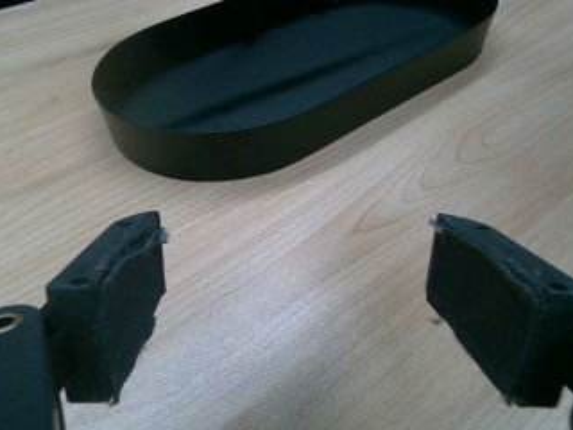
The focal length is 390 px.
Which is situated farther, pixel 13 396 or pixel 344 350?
pixel 344 350

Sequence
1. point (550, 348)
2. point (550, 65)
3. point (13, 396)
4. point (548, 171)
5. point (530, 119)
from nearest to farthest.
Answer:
point (13, 396) < point (550, 348) < point (548, 171) < point (530, 119) < point (550, 65)

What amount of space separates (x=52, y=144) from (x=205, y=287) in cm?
14.7

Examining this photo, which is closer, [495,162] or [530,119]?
[495,162]

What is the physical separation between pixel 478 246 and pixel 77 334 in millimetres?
79

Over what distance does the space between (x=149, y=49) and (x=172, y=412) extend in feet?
0.770

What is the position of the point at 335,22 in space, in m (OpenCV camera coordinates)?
(0.041, -0.162, 0.329)

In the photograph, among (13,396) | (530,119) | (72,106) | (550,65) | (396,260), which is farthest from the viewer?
(550,65)

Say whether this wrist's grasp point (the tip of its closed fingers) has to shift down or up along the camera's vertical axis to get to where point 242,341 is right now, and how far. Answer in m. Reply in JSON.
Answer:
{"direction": "down", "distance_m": 0.039}

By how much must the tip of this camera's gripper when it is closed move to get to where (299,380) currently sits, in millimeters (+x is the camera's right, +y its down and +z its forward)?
(3, 49, 20)

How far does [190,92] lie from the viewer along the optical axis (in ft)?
0.844

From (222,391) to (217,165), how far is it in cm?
10.6

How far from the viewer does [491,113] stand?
9.36 inches

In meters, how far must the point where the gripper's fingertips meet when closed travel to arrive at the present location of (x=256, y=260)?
0.057

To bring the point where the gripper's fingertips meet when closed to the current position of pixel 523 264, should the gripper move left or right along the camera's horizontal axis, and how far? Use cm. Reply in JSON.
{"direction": "right", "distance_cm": 4.2}

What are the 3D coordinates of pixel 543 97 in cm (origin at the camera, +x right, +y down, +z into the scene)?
(15.7, -7.2, 24.8)

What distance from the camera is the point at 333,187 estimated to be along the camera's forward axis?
197mm

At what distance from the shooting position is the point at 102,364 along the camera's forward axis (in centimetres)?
6.7

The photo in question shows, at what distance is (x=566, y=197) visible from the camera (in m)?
0.190

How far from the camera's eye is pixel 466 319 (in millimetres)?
87

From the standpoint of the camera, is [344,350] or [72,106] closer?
[344,350]

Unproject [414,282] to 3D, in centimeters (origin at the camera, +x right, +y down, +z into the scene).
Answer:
(5.1, 2.7, 16.0)

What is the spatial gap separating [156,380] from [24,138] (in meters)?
0.185

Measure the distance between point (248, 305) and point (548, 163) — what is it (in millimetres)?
170

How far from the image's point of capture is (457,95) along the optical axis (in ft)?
0.826

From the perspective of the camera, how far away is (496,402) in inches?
5.09

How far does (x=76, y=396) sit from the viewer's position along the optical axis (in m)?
0.069
